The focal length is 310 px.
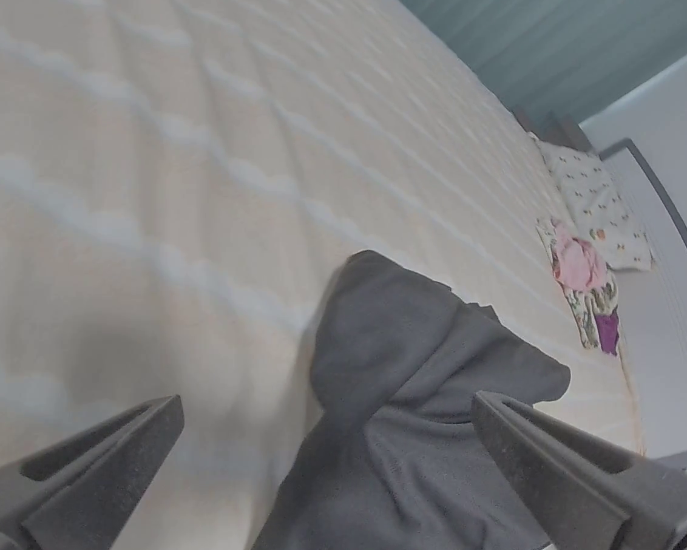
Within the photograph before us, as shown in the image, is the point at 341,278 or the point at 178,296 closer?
the point at 178,296

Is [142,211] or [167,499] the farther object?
[142,211]

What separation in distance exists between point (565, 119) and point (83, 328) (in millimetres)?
2201

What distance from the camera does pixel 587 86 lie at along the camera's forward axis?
1.336 meters

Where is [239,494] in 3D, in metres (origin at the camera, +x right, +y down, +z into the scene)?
(-0.043, 0.095, 0.117)

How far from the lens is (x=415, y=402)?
16.6 cm

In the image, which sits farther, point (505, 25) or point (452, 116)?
point (505, 25)

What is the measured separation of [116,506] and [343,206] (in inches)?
8.29

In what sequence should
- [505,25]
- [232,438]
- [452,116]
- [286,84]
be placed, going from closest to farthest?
1. [232,438]
2. [286,84]
3. [452,116]
4. [505,25]

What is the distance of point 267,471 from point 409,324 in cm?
10.5

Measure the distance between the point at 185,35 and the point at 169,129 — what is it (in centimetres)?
10.5

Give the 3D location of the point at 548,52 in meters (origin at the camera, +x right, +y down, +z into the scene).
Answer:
(1.070, -1.097, 1.209)

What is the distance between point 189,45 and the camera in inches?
7.06

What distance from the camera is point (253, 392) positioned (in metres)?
0.139

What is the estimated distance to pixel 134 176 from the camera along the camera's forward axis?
0.131 metres

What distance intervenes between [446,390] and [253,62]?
0.936ft

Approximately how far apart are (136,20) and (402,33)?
2.160ft

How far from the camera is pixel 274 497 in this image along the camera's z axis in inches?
4.97

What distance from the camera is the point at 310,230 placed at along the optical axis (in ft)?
0.645

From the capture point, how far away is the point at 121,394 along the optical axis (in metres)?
0.102

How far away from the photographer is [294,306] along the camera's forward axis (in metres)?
0.170

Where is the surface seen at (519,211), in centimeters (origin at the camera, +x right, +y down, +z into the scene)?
(35.6, -12.2, 58.3)

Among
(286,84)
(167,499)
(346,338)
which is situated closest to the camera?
(167,499)
